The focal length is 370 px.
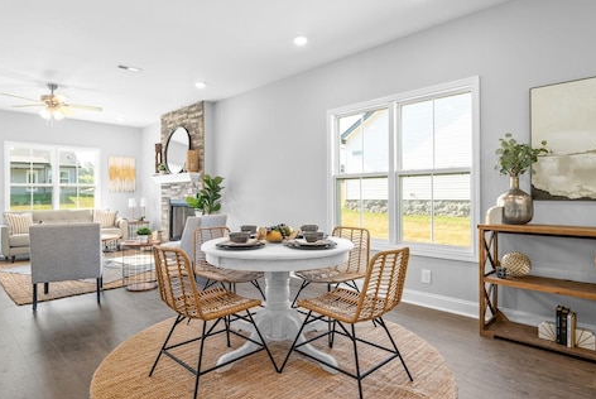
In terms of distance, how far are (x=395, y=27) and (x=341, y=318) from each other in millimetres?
2889

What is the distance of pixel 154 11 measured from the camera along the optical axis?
320cm

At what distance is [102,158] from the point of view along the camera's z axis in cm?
797

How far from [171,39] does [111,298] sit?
2.88 metres

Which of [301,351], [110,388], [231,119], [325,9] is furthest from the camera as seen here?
[231,119]

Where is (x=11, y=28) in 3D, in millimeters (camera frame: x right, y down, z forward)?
(-2758, -1648, 3382)

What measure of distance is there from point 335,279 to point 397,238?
4.71ft

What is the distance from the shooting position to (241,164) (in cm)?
582

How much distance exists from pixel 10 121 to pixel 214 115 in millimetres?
3996

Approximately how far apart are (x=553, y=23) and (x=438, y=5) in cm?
87

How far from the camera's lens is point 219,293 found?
2.46 meters

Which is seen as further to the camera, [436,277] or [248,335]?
[436,277]

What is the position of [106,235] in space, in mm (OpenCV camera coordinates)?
(-3404, 638, 6357)

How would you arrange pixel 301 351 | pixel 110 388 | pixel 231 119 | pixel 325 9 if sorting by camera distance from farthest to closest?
pixel 231 119 → pixel 325 9 → pixel 301 351 → pixel 110 388

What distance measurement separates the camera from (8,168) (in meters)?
6.66

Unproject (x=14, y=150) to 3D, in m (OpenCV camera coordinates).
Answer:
(-5.47, -0.94, 6.78)

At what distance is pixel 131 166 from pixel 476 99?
24.4 ft

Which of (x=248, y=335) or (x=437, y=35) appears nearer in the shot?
(x=248, y=335)

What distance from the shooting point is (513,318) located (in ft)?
10.6

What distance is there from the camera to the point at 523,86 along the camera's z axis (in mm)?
3142

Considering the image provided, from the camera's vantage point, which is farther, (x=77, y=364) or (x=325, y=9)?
(x=325, y=9)

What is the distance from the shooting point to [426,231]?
12.6 ft

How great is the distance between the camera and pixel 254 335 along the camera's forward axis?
2762 millimetres
